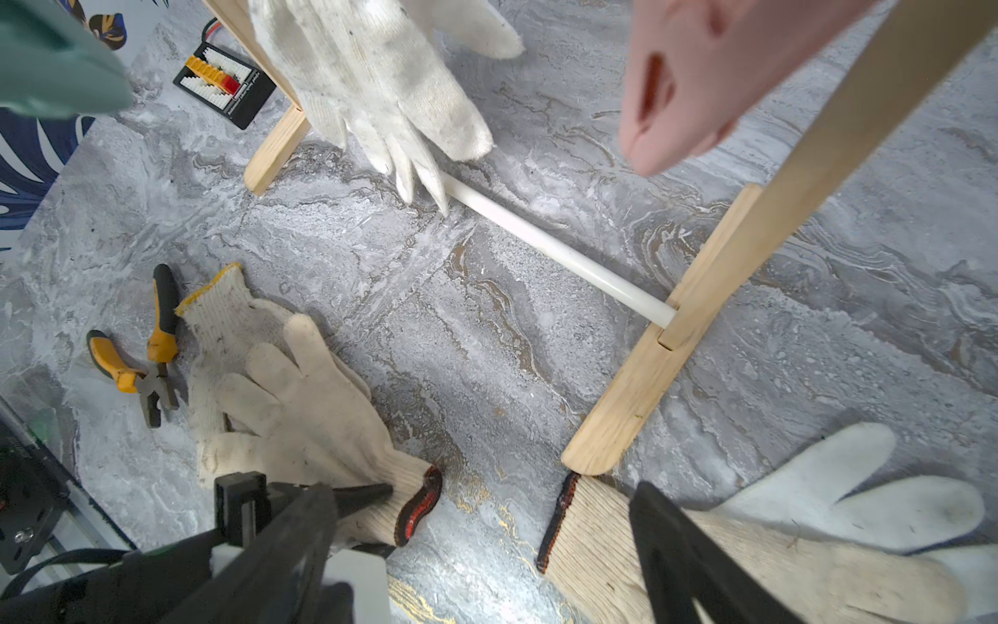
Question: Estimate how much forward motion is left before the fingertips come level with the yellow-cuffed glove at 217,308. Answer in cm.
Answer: 24.5cm or so.

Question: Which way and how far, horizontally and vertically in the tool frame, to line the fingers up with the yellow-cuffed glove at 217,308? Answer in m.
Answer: You'd move 0.268m to the left and 0.070m down.

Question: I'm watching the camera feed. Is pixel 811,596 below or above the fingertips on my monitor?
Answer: Pixel 811,596 appears below the fingertips in the photo.

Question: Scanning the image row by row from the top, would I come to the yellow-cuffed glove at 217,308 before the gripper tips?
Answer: Yes.

